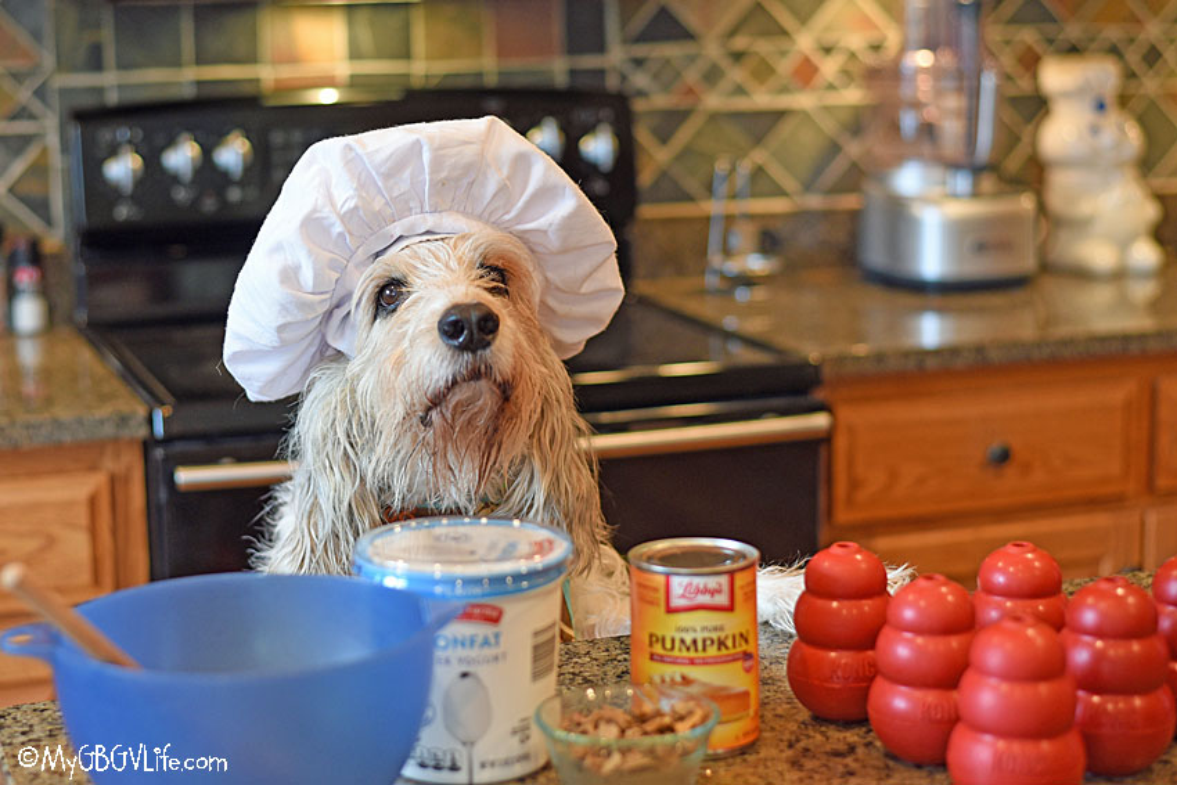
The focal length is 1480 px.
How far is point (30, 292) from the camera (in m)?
2.330
